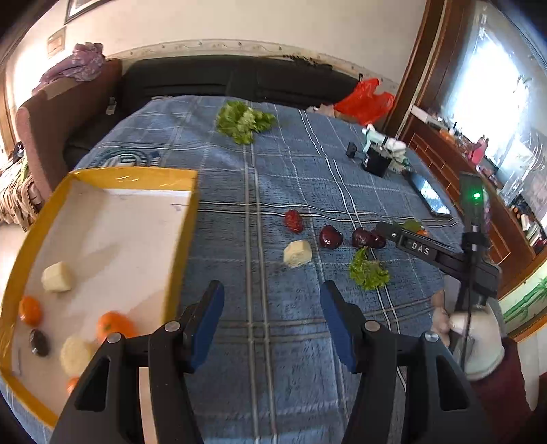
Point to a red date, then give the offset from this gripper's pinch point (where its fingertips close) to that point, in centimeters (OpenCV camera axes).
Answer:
(293,221), offset (2.6, -4.5, 12.8)

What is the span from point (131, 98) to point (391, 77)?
6.868 ft

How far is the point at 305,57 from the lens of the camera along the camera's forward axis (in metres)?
1.180

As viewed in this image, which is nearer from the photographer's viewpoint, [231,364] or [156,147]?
[231,364]

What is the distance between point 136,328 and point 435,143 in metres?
1.430

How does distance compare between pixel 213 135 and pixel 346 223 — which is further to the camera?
pixel 213 135

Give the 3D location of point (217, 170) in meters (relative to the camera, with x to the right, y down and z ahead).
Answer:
(-0.087, -0.094, 0.315)

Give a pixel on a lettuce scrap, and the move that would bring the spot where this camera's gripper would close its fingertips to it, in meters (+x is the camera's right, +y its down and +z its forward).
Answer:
[368, 269], offset (0.120, 0.015, 0.109)

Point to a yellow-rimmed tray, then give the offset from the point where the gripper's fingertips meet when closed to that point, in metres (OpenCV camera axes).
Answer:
[190,218], offset (-0.089, -0.047, 0.086)

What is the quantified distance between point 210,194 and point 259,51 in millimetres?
1516

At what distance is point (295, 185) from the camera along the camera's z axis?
0.324 meters

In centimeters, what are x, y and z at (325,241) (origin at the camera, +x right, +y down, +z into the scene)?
(6.4, 1.5, 24.9)

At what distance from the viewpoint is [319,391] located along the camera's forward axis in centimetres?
14.7

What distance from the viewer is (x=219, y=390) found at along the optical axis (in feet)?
0.447

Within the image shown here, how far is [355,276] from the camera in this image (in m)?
0.233

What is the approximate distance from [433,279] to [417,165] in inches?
16.37

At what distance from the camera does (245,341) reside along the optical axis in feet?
0.562

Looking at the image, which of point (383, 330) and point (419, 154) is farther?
point (419, 154)

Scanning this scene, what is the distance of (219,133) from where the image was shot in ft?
1.309

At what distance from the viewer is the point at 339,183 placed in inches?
13.83
